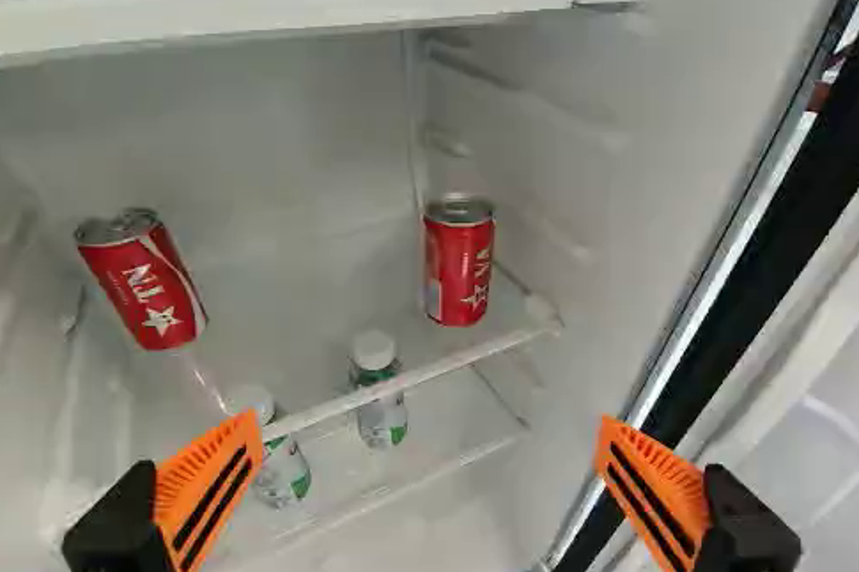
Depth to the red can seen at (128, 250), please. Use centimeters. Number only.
29.4
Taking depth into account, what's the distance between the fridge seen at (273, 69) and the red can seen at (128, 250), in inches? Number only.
9.2
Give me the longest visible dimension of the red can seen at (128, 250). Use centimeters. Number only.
10.6
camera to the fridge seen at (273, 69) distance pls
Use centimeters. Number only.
40.5
